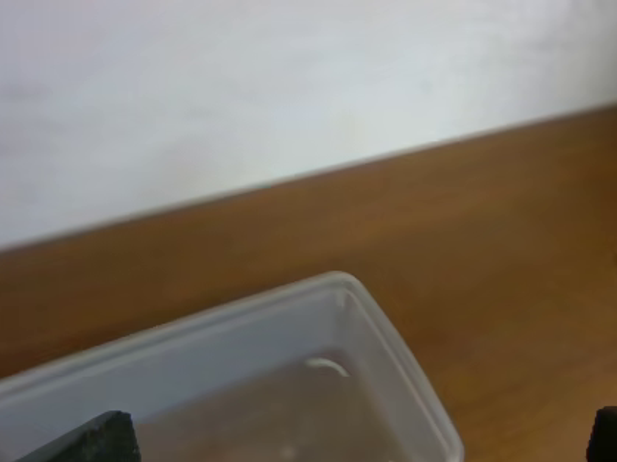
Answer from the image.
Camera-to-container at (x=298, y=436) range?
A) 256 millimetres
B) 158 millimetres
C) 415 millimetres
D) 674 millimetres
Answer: C)
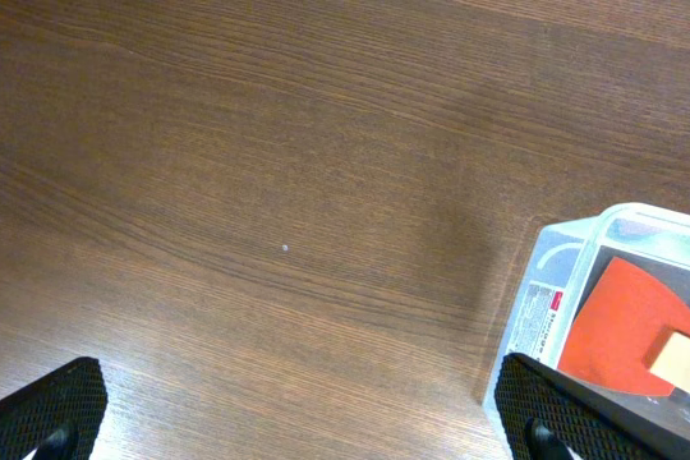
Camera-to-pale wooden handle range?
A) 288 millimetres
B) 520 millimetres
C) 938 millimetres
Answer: A)
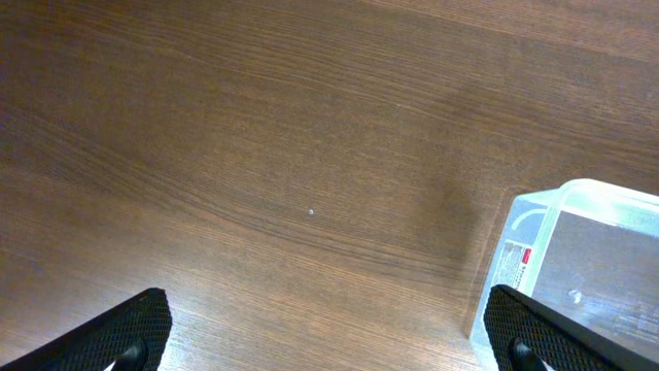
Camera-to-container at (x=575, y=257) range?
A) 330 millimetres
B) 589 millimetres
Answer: A)
